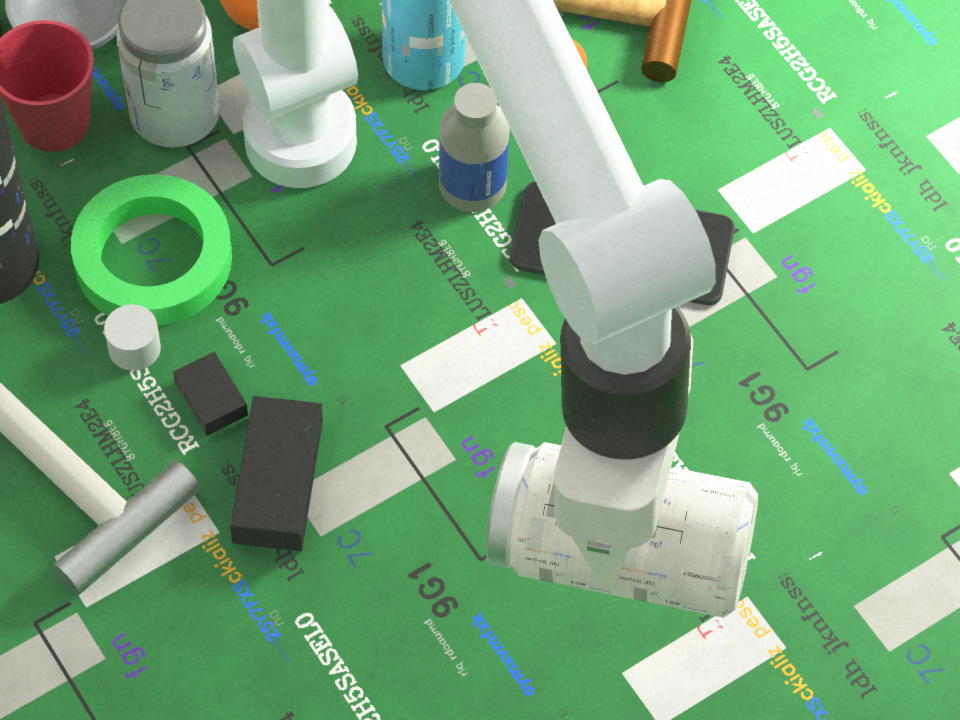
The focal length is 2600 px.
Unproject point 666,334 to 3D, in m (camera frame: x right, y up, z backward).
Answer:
(0.098, 0.013, -1.360)

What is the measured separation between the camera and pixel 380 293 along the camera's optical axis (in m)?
1.872

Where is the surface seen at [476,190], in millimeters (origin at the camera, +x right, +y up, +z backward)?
(-3, 123, -1882)

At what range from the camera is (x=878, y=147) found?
6.374 feet

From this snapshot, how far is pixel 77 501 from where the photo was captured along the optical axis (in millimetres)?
1767

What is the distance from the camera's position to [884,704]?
1.726 metres

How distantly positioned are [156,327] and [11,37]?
248 millimetres

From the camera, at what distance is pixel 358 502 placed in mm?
1790

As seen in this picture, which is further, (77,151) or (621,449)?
(77,151)

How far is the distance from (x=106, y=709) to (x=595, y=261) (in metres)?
0.593

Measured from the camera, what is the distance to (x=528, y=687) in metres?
1.727

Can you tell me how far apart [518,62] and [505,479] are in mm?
313

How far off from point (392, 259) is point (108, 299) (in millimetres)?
207

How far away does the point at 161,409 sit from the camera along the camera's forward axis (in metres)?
1.822

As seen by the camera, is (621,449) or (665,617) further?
(665,617)

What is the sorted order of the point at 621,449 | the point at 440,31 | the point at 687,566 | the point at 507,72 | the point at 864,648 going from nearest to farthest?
the point at 507,72 → the point at 621,449 → the point at 687,566 → the point at 864,648 → the point at 440,31

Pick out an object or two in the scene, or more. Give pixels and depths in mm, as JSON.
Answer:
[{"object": "hammer", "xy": [94, 496], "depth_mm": 1760}, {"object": "jar", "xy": [655, 570], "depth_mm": 1520}]

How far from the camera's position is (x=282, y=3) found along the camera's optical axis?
173.7 centimetres
